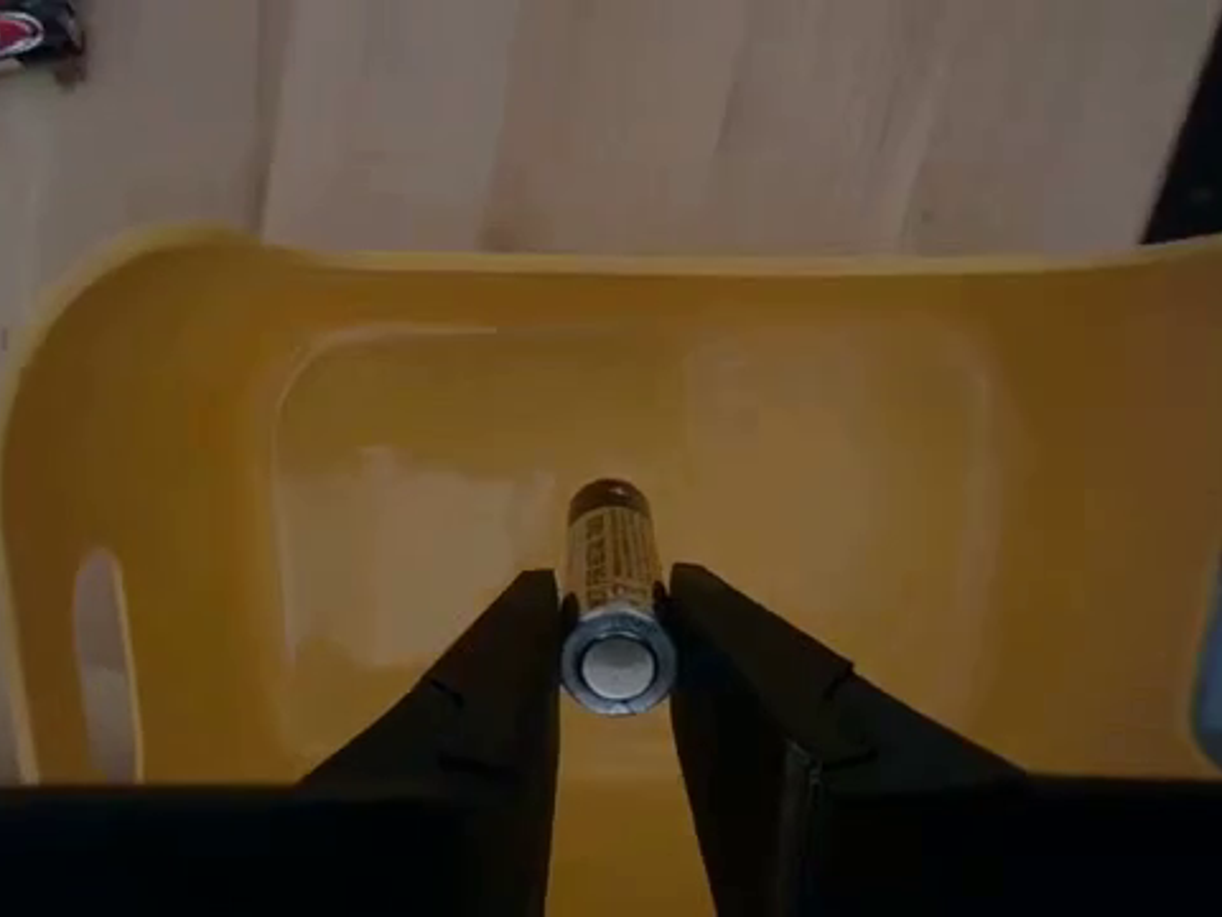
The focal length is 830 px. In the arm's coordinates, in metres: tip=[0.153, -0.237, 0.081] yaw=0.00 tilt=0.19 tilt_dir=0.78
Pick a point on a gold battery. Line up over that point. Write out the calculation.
Gold battery: at (614, 592)
Spot straight below the gripper: (596, 609)
Gap right in the picture ≈ 0.000 m
Gap up in the picture ≈ 0.007 m
Picture right, in the arm's axes = (cos(yaw), sin(yaw)) = (cos(0.00), sin(0.00)) = (1.000, 0.000)
Picture up, in the arm's axes = (-sin(yaw), cos(yaw)) = (0.000, 1.000)
Move = gap right × picture right + gap up × picture up = 0.000 × (1.000, 0.000) + 0.007 × (0.000, 1.000) = (0.000, 0.007) m
New position = tip + move = (0.153, -0.237) + (0.000, 0.007) = (0.153, -0.230) m
Distance to move = √(0.000² + 0.007²) = 0.007 m
Lined up to begin with (within 0.02 m)? 0.007 < 0.02, so yes
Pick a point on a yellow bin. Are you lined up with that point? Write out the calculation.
Yellow bin: at (161, 383)
Spot straight below the gripper: (596, 609)
Gap right in the picture ≈ -0.067 m
Gap up in the picture ≈ 0.026 m
Picture right, in the arm's axes = (cos(yaw), sin(yaw)) = (cos(0.00), sin(0.00)) = (1.000, 0.000)
Picture up, in the arm's axes = (-sin(yaw), cos(yaw)) = (0.000, 1.000)
Move = gap right × picture right + gap up × picture up = -0.067 × (1.000, 0.000) + 0.026 × (0.000, 1.000) = (-0.067, 0.026) m
New position = tip + move = (0.153, -0.237) + (-0.067, 0.026) = (0.086, -0.211) m
Distance to move = √((-0.067)² + 0.026²) = 0.072 m
Lined up (within 0.02 m)? 0.072 ≥ 0.02, so no
